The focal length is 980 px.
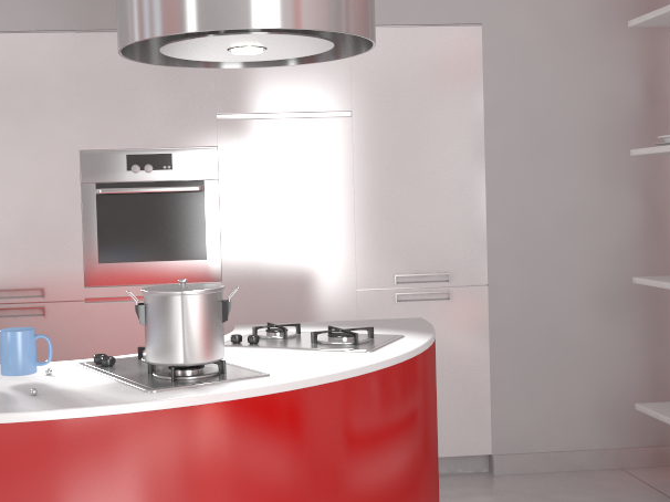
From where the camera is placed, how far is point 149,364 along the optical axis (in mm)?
2228

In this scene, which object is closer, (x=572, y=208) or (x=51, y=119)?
(x=51, y=119)

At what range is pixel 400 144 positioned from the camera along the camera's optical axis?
14.4ft

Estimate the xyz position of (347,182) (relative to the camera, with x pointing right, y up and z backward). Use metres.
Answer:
(0.06, 0.30, -4.37)

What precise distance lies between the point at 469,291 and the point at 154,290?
2548 mm

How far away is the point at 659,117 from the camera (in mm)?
4586

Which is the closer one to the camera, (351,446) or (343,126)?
(351,446)

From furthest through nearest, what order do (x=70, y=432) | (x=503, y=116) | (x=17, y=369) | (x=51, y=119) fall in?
(x=503, y=116)
(x=51, y=119)
(x=17, y=369)
(x=70, y=432)

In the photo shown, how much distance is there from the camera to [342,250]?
4.38m

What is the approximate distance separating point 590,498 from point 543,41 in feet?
6.54

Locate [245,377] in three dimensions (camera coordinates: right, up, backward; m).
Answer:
(-0.20, -0.28, -2.16)

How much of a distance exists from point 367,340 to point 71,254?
1.98 meters

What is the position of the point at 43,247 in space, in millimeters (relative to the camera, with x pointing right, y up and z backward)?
(-1261, 16, -4165)

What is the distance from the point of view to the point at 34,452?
187 centimetres

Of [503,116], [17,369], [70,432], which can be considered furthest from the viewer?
[503,116]

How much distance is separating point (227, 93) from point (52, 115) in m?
0.76

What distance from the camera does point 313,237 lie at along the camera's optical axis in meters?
4.35

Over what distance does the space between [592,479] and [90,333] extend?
2.30 m

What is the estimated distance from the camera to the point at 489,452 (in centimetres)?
453

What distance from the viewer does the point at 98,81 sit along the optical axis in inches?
164

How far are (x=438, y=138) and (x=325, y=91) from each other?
55 centimetres

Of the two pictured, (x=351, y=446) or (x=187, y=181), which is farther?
(x=187, y=181)

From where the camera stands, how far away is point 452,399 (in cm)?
449
